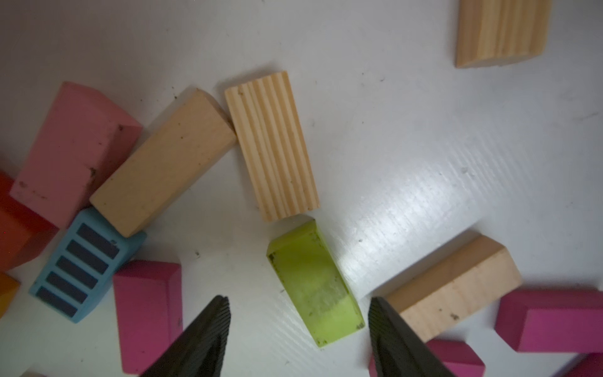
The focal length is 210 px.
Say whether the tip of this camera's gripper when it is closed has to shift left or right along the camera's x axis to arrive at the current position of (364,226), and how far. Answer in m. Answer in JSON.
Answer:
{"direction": "right", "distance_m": 0.034}

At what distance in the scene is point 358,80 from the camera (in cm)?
9.8

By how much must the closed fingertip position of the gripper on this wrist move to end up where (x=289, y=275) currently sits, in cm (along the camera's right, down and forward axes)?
(-0.6, -1.0, 1.0)

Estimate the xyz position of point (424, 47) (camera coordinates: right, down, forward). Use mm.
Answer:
(57, -60, 96)

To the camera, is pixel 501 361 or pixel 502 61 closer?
pixel 502 61

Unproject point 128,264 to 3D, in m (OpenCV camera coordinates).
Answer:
(-0.093, 0.039, 0.113)

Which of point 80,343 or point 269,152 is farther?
point 80,343

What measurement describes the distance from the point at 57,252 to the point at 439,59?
0.659 feet

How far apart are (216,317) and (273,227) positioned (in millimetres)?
46

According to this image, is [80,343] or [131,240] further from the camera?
[80,343]

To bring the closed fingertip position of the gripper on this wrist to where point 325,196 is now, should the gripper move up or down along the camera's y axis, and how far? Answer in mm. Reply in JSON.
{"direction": "up", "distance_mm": 46}

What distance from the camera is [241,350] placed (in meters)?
0.129

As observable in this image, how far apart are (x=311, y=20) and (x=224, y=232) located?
10.6cm

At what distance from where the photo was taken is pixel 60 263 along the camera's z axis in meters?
0.102

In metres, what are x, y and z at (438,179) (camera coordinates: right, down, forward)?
(0.071, -0.004, 0.108)

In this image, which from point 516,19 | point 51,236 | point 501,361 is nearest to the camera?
point 516,19

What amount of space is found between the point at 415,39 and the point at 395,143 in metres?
0.043

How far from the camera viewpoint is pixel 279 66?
9.8 centimetres

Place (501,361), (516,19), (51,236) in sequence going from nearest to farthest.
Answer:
(516,19) → (51,236) → (501,361)

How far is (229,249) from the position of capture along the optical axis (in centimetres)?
11.6

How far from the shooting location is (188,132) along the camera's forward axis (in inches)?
3.59

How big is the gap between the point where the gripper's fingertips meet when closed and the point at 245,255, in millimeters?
41

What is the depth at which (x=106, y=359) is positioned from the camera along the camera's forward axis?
0.130 metres

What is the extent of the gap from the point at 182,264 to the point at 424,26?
16.4 cm

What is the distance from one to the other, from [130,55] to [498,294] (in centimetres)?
21.2

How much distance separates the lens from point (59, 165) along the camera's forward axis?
93 mm

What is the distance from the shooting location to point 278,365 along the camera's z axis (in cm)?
13.2
